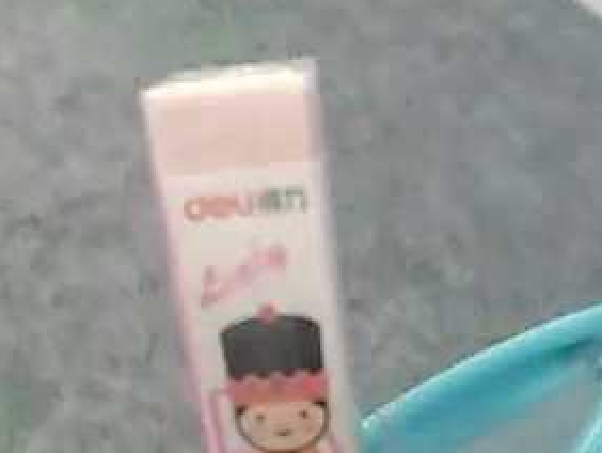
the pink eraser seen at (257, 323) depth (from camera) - 10.9 centimeters.
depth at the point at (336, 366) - 11.1 centimeters.
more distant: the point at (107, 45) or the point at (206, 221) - The point at (107, 45).
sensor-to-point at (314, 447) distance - 11.2 centimeters.
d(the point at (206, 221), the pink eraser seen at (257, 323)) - 1.3 centimeters.
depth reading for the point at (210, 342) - 11.0 centimeters.
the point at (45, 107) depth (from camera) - 37.6 centimeters.
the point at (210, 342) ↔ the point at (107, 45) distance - 31.5 centimeters.
